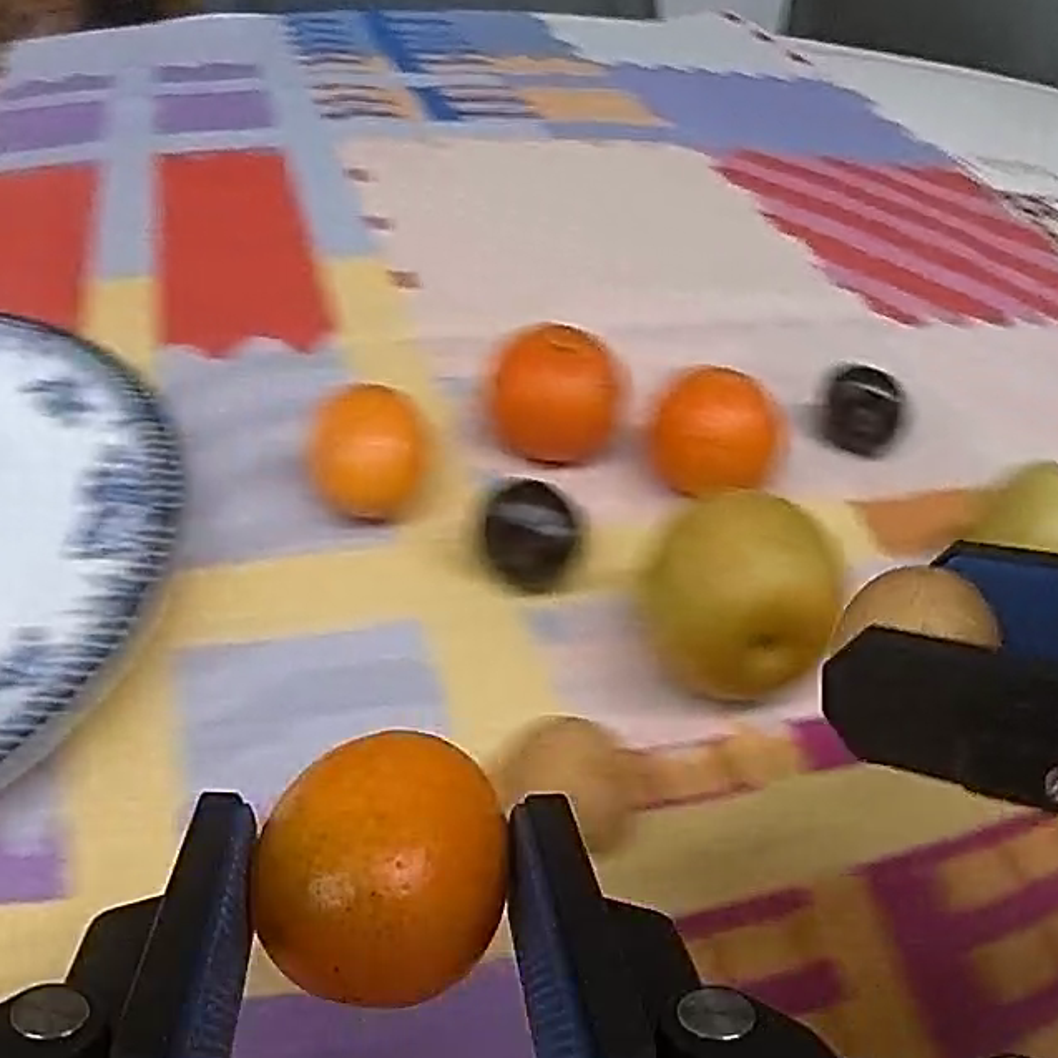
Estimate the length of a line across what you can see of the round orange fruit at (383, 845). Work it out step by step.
Real span ≈ 3.2 cm
Edge pixels: (363, 1006), (399, 731)
Span in pixels = sqrt((399 - 363)^2 + (1006 - 731)^2) = 277 px
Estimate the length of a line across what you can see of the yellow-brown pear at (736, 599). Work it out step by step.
Real span ≈ 4.8 cm
Edge pixels: (692, 694), (784, 499)
Span in pixels = sqrt((784 - 692)^2 + (694 - 499)^2) = 216 px
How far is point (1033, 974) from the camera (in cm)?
17.9
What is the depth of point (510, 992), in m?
0.181
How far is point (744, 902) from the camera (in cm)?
19.5
